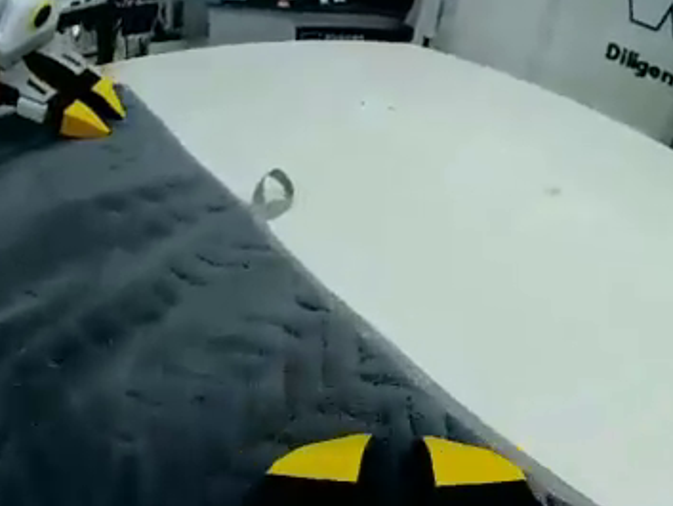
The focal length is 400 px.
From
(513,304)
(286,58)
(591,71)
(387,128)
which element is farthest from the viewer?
(591,71)

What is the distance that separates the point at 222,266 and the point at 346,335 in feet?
0.216

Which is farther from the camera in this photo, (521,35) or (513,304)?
(521,35)

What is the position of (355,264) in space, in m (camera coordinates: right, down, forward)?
(0.010, 0.006, 0.202)

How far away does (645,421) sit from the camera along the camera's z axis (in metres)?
0.127

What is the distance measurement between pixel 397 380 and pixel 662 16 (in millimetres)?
2612

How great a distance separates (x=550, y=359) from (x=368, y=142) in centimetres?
24.2

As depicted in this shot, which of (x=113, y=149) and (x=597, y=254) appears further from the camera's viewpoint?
(x=113, y=149)

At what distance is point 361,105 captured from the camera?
0.428 m

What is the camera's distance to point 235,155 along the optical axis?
29.3cm

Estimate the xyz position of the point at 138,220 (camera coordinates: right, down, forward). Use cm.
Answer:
(-10.8, -1.7, 20.0)

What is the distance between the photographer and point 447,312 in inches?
7.06

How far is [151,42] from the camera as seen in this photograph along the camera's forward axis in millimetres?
3818

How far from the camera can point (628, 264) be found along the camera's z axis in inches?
8.93

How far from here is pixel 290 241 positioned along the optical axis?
21.1 cm

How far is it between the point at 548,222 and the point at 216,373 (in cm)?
23.9

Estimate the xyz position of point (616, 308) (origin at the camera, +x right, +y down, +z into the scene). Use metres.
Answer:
(0.158, 0.032, 0.188)

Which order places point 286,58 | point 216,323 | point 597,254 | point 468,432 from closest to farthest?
point 468,432
point 216,323
point 597,254
point 286,58

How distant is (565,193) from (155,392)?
0.333 m

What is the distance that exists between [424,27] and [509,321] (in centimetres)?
256.1

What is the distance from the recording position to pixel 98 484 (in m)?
0.089

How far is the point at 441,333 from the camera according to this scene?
168 mm
